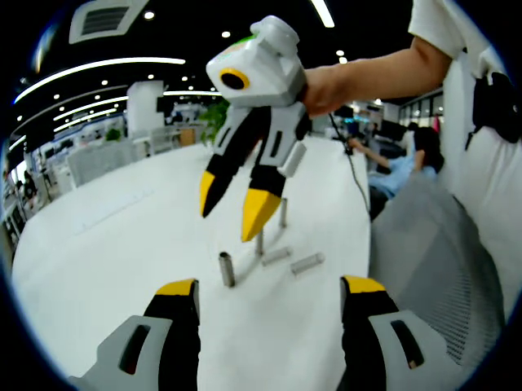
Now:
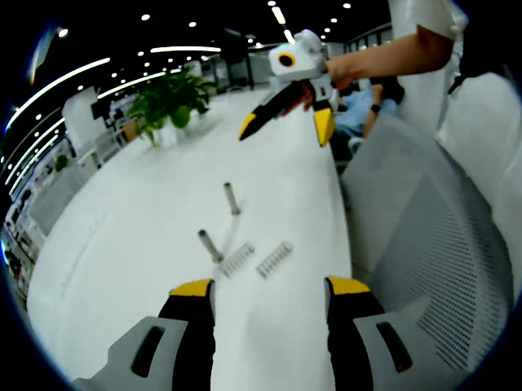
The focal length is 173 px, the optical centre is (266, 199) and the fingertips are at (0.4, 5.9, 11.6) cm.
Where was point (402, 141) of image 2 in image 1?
[423, 195]
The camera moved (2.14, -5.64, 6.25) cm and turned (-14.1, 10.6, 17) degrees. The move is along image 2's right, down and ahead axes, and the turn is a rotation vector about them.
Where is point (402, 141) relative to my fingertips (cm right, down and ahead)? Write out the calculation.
In image 1: (423, 195)
Lens distortion: too large to triangulate
Depth by eye ≈ 17.9 cm
Right of the camera ≈ 19.3 cm
Down from the camera ≈ -8.3 cm
From the fingertips = (right, down, depth) - fingertips = (19.3, -8.3, 17.9) - (0.4, 5.9, 11.6) = (18.9, -14.2, 6.3) cm
Between the fingers? no
